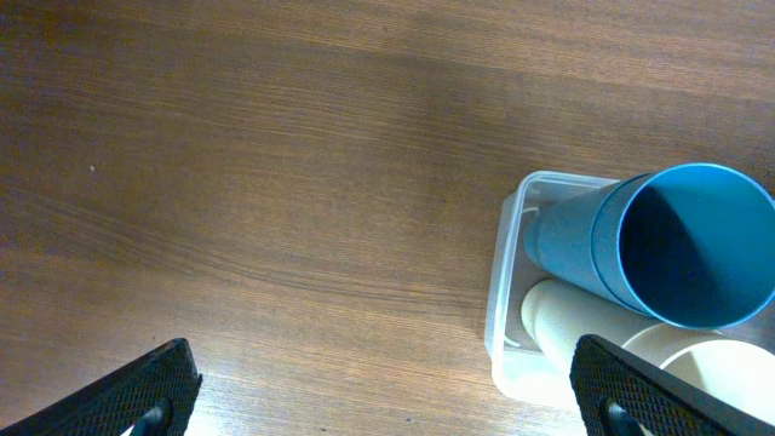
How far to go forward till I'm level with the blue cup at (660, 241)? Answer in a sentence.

The approach depth from the fingertips to the blue cup at (660, 241) is about 18.4cm.

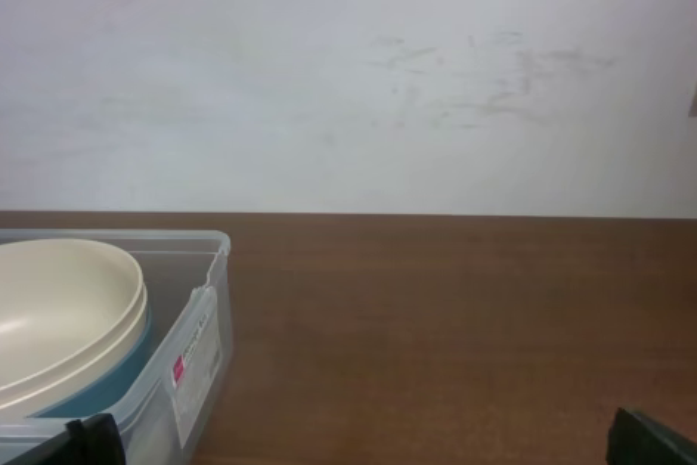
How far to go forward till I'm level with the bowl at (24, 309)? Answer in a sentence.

The approach depth from the fingertips to the bowl at (24, 309) is about 23.2cm.

